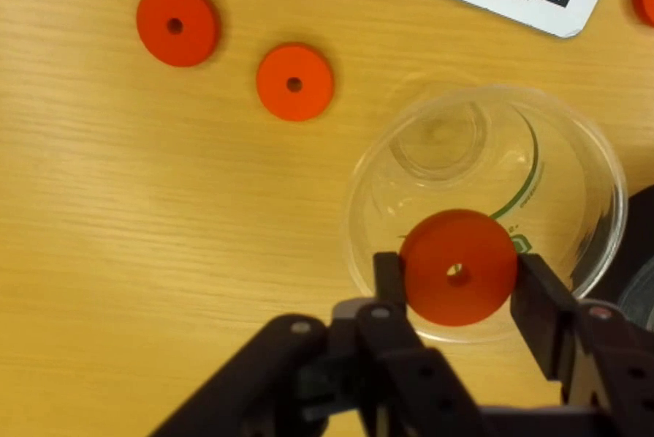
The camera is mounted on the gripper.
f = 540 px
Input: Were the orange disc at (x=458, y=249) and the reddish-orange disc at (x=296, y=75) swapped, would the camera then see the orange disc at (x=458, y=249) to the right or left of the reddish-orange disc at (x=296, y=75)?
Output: left
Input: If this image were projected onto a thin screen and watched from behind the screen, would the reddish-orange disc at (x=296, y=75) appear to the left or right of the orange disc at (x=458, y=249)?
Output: right
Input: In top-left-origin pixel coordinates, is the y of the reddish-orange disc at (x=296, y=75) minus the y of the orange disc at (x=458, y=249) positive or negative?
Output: negative
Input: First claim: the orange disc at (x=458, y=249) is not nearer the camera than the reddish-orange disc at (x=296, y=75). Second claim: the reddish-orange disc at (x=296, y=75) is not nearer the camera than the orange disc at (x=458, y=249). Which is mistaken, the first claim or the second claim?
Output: the first claim
